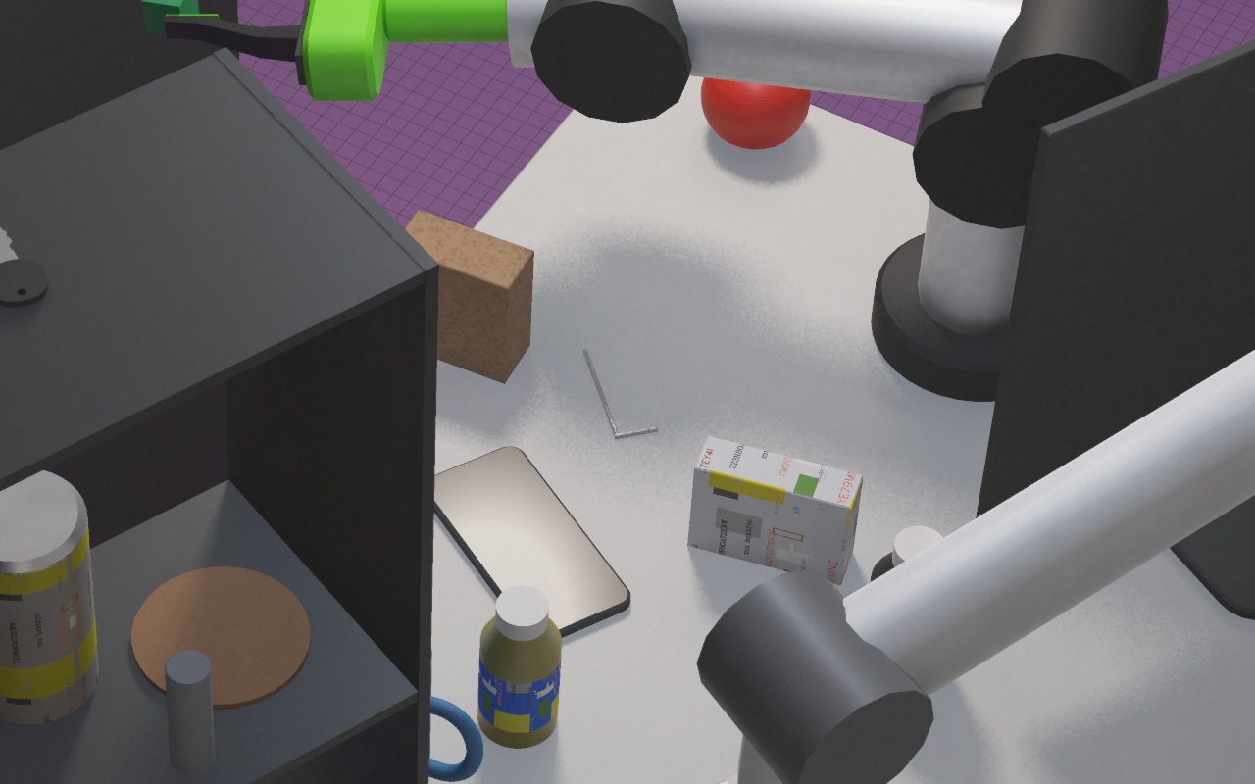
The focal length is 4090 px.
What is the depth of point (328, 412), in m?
1.951
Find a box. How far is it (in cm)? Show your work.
Pixel: (774, 510)
Edges: (693, 489), (855, 531)
Size in the image = √((855 − 693)² + (531 − 489)²) = 167 px
Actual size ≈ 10.0 cm
Depth = focal length × actual size / size in the image = 4090 × 10.0 / 167 = 244.9 cm
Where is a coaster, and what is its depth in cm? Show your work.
Pixel: (226, 630)
Edges: (131, 637), (310, 637)
Size in the image = 310 − 131 = 179 px
Actual size ≈ 8.8 cm
Depth = focal length × actual size / size in the image = 4090 × 8.8 / 179 = 201.1 cm
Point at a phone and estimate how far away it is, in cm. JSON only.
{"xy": [527, 538], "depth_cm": 246.8}
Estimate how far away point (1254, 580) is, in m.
2.470
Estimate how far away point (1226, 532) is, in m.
2.495
